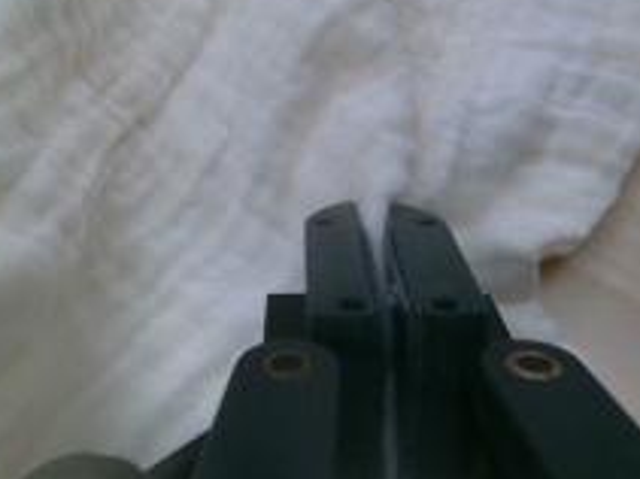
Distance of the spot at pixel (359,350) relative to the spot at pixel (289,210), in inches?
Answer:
2.0
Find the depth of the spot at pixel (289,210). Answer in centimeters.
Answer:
12.4
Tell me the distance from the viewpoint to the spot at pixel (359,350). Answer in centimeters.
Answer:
7.7
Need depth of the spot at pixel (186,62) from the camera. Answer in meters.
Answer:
0.160
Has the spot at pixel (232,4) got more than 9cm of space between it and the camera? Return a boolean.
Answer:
true
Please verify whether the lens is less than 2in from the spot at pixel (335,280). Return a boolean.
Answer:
false
